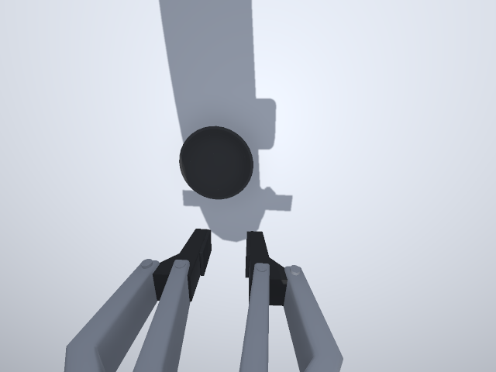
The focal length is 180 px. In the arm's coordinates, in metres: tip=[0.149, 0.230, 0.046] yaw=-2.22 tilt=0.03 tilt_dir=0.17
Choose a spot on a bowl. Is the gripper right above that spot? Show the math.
Bowl: pixel (216, 163)
Where the gripper would land: (240, 184)
Gap right in the picture ~ -0.032 m
Gap up in the picture ~ 0.022 m
Picture right, in the arm's axes = (cos(yaw), sin(yaw)) = (cos(-2.22), sin(-2.22)) = (-0.605, -0.797)
Picture up, in the arm's axes = (-sin(yaw), cos(yaw)) = (0.797, -0.605)
Move = gap right * picture right + gap up * picture up = -0.032 * (-0.605, -0.797) + 0.022 * (0.797, -0.605) = (0.037, 0.012) m
Goal = tip + move = (0.149, 0.230) + (0.037, 0.012) = (0.186, 0.242) m
Distance to move = sqrt(0.037**2 + 0.012**2) = 0.039 m
Lined up (within 0.02 m)? 0.039 >= 0.02, so no
